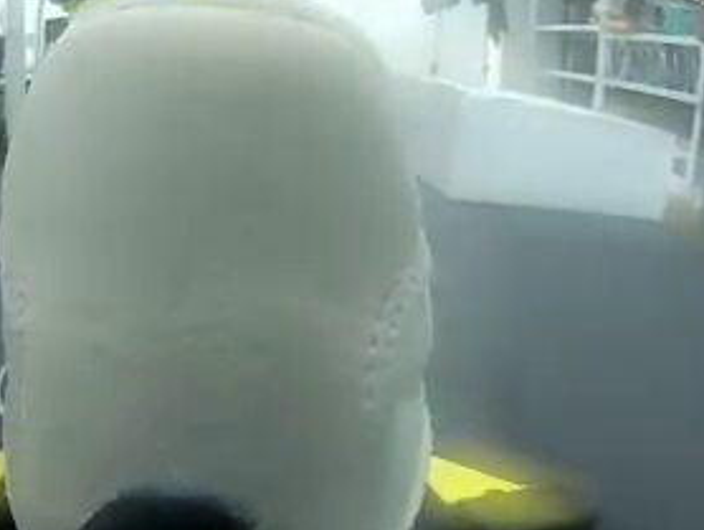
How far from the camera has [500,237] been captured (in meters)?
0.403

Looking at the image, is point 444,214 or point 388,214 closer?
point 388,214

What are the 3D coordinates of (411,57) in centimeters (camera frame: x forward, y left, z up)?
(465.4, -61.2, 187.4)

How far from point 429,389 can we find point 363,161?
0.505 feet

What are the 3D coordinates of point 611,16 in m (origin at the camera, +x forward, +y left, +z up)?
(3.559, -2.167, 1.879)

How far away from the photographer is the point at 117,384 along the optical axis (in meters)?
0.058

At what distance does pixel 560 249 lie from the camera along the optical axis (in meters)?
0.393

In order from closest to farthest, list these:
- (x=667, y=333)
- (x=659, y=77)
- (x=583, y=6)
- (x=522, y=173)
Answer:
(x=667, y=333) → (x=522, y=173) → (x=659, y=77) → (x=583, y=6)

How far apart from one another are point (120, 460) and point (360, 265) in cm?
3.9

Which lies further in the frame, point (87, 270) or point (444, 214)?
point (444, 214)

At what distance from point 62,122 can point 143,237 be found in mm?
18

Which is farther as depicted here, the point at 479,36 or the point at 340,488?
the point at 479,36

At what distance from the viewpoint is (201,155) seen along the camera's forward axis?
5.8 cm

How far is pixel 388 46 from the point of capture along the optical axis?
457.3cm

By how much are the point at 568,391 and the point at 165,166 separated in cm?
20.3

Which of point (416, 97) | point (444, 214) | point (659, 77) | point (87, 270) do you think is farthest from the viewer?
point (659, 77)

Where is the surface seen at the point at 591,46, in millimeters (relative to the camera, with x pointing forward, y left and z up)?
(4150, -2226, 1857)

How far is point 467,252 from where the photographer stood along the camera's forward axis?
0.358m

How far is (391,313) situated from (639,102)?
13.895 feet

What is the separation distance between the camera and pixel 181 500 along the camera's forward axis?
2.31 inches

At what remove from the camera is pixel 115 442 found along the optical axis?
0.058 m

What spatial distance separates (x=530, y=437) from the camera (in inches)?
7.17
